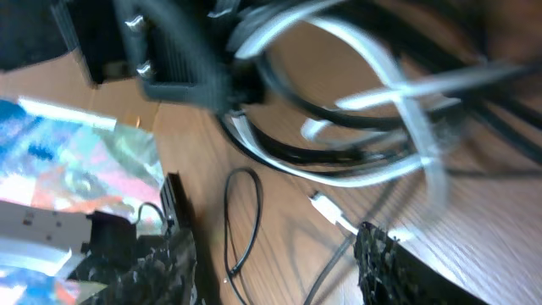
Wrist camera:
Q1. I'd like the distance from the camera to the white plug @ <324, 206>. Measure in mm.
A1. I'd estimate 252 mm.

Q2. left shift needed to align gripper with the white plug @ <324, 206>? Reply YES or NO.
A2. NO

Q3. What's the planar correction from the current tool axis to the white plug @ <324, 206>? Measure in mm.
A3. Shift 51 mm to the right and 79 mm down.

